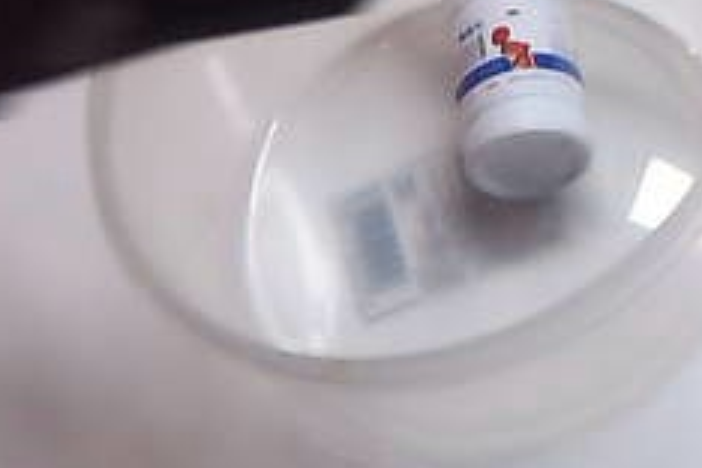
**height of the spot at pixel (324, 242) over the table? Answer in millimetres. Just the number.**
0

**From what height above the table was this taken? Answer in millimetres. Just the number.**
307

